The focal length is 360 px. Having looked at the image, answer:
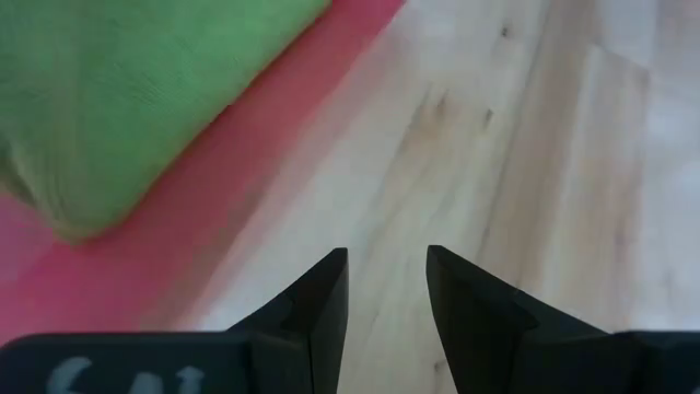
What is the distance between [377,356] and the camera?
138 millimetres

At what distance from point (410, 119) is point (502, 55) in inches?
3.41

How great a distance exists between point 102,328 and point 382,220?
0.382 feet

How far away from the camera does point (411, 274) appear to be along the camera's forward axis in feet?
0.505

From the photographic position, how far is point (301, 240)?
153mm

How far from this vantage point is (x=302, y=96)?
184mm

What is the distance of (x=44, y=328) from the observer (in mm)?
125

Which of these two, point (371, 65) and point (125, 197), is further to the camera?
point (371, 65)

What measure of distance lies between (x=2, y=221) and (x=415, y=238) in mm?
167

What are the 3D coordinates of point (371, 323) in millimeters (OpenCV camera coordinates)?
(7, 49, 143)

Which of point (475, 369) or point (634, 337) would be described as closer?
point (634, 337)

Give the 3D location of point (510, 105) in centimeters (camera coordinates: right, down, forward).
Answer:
(9.1, -5.5, 20.5)

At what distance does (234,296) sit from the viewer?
5.48 inches

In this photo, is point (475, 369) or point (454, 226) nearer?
point (475, 369)

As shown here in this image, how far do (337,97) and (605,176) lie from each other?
0.153m

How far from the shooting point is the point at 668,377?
0.036 meters

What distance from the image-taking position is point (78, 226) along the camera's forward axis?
0.122 metres
